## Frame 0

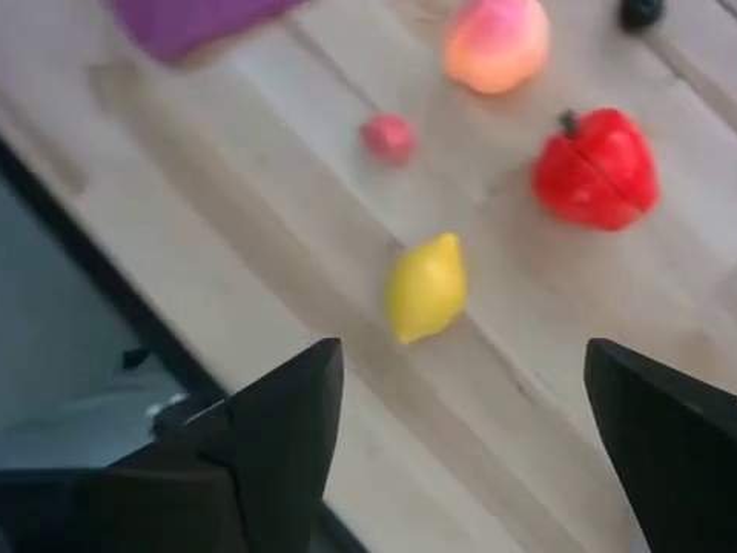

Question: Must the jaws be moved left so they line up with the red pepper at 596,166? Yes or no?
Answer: no

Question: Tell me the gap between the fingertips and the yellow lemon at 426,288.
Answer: Distance is 150 mm.

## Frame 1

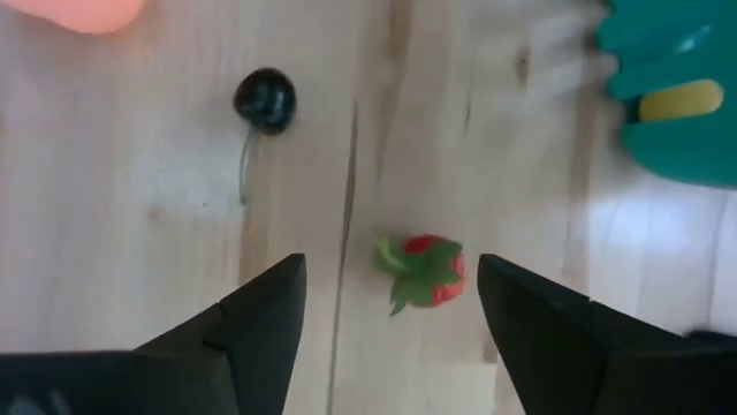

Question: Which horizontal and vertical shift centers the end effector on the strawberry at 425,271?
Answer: 13 mm right and 22 mm down.

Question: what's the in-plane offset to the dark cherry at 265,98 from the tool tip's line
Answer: Jog 49 mm left and 44 mm up.

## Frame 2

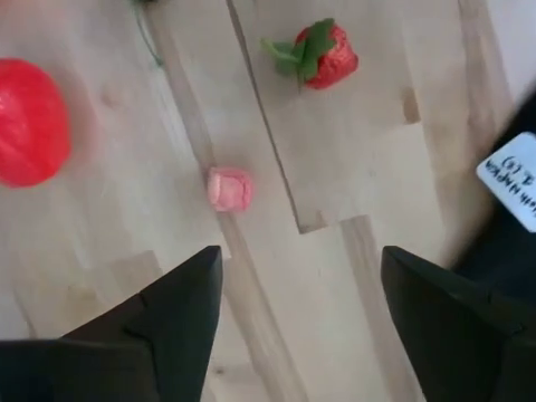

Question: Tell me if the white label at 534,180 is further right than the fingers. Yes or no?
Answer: yes

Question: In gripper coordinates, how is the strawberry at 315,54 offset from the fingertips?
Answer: 7 mm right, 60 mm up and 87 mm forward from the fingertips.

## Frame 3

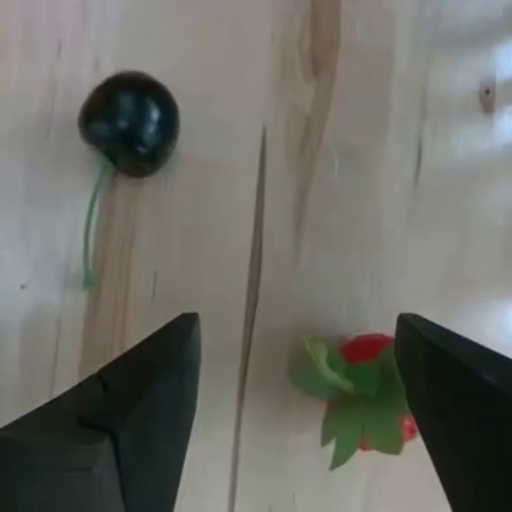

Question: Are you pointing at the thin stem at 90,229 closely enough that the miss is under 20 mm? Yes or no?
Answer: no

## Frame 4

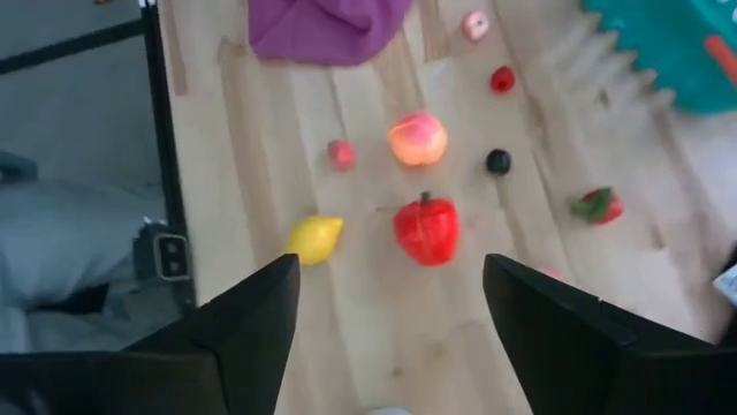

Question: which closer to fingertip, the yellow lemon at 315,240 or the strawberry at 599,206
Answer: The yellow lemon.

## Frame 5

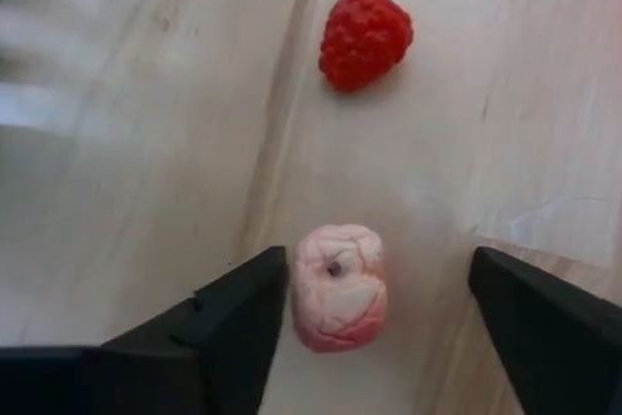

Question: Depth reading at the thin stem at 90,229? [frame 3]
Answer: Approximately 124 mm.

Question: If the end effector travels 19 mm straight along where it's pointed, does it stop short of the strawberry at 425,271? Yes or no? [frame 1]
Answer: yes

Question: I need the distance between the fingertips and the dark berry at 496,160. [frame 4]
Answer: It's 275 mm.

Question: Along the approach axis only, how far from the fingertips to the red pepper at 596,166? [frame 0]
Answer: 145 mm forward.

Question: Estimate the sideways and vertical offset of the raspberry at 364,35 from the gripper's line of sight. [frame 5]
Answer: Move the gripper 5 mm left and 58 mm up.

